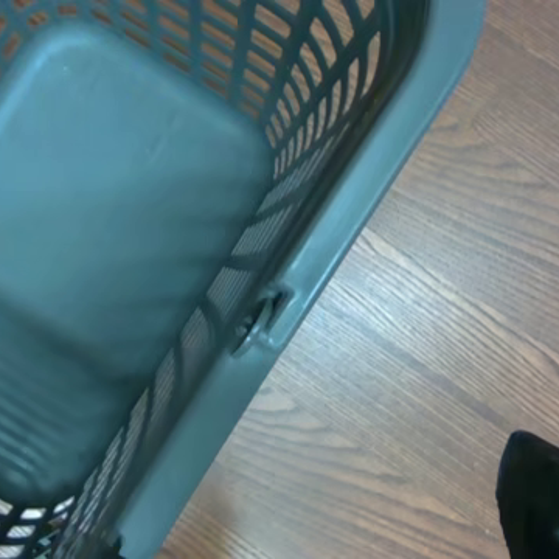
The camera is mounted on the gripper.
* **the grey basket at (58,187) L/R of the fingertips:** left
* **gripper approach distance the grey basket at (58,187):** 0.338 m
